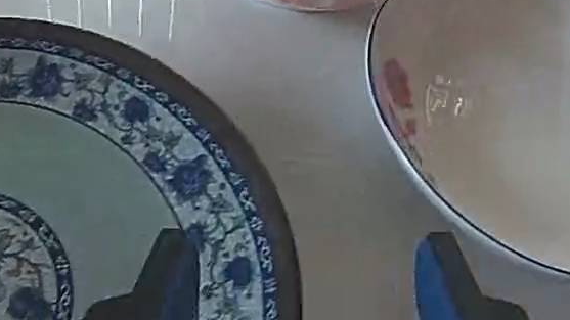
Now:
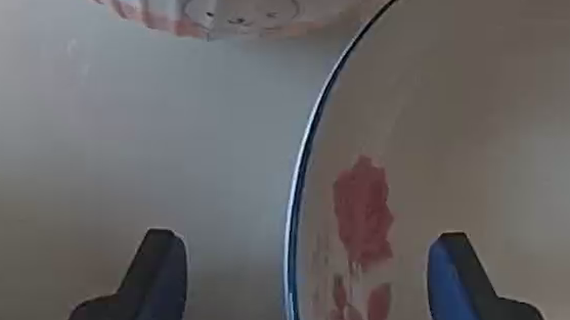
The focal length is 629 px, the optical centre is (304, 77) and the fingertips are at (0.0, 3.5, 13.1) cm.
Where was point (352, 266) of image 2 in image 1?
[392, 94]
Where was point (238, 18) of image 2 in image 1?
out of view
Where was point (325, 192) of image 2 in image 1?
[379, 69]
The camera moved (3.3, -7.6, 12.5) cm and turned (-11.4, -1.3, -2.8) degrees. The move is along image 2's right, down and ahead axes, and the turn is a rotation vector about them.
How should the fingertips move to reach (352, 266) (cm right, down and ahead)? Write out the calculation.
In image 1: (392, 94)
Lens distortion: small
Corrected for the turn = (392, 94) rotated by (11.4, 1.3, 2.8) degrees = (410, -28)
Shift in y = -28 - 266 = -294 px
Pixels from centre = -28 - 77 = -105 px
Depth = (focal length * move down - pixels from centre * move ahead) / shift = (629 * (-7.6) - (-105) * 12.5) / (-294) = (-4780.4 - (-1312.5)) / (-294) = -3467.9 / (-294) = 11.8 cm
Right of the camera ≈ 0.9 cm
Down from the camera ≈ 3.7 cm
Offset = (right, down, depth) - fingertips = (0.9, 3.7, 11.8) - (0.0, 3.5, 13.1) = (0.9, 0.2, -1.3) cm
Is that point where the fingertips would close? yes
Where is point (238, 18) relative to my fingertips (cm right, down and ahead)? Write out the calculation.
In image 1: out of view, so can't triangulate
Estimated depth ≈ 12.4 cm
Right of the camera = (x - centre x) * depth / focal length = (238 - 304) * 12.4 / 629 = -1.3 cm
Down from the camera = (y - centre y) * depth / focal length = (18 - 77) * 12.4 / 629 = -1.2 cm
Offset = (right, down, depth) - fingertips = (-1.3, -1.2, 12.4) - (0.0, 3.5, 13.1) = (-1.3, -4.7, -0.7) cm
Is that point where the fingertips would close? no
